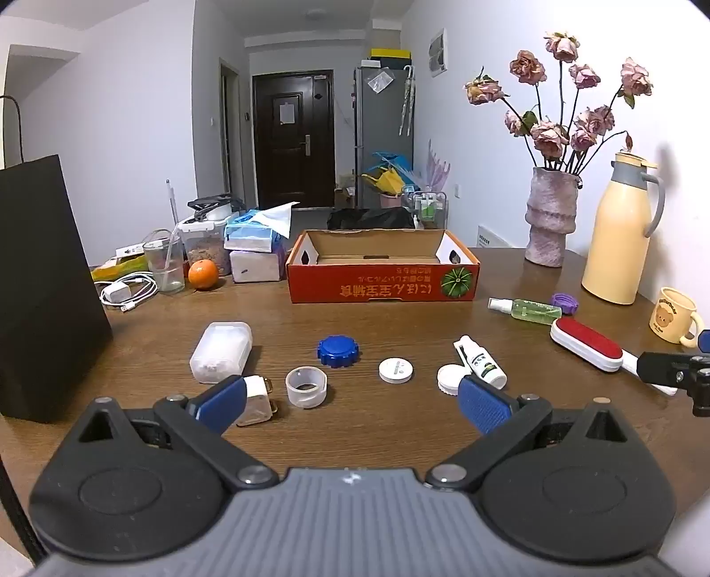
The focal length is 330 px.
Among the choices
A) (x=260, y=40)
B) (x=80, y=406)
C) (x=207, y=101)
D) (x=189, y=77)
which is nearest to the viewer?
(x=80, y=406)

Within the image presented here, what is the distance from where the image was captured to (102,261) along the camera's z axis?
2620 millimetres

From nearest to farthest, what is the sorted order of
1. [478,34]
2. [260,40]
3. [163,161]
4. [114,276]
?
[114,276], [478,34], [163,161], [260,40]

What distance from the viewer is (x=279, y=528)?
4.3cm

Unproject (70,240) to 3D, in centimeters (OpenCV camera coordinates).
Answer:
(-44.1, -8.7, 37.2)

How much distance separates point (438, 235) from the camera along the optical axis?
731mm

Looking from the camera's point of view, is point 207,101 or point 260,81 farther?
point 260,81

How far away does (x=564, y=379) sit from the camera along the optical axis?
0.361 m

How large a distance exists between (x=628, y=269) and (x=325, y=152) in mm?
4567

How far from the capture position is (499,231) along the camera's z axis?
148.4 centimetres

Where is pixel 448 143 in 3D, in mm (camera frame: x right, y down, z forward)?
(646, -1043, 2037)

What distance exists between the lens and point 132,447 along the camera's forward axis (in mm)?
57

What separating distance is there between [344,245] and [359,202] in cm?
262.6

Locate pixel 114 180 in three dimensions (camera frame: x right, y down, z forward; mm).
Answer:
(-2192, -1053, 2323)

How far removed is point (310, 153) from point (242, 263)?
14.270 feet

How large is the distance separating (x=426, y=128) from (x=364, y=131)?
645mm

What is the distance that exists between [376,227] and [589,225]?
1.122 metres

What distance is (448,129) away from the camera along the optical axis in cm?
200.8

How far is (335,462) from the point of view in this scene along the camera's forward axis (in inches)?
10.94

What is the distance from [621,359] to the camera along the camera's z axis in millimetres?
344

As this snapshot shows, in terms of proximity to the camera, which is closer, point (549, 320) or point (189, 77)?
point (549, 320)

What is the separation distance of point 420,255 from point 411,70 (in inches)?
109.03
